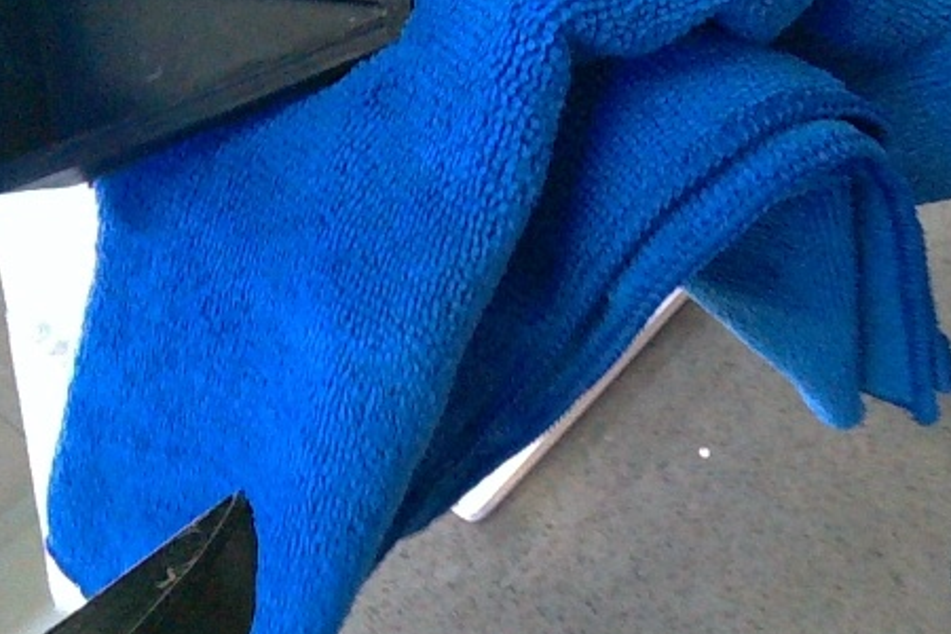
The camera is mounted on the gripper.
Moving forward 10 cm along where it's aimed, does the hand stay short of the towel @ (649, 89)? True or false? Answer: False.
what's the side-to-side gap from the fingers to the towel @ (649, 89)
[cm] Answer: 1.3 cm right.
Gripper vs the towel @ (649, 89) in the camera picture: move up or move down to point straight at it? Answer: Up.
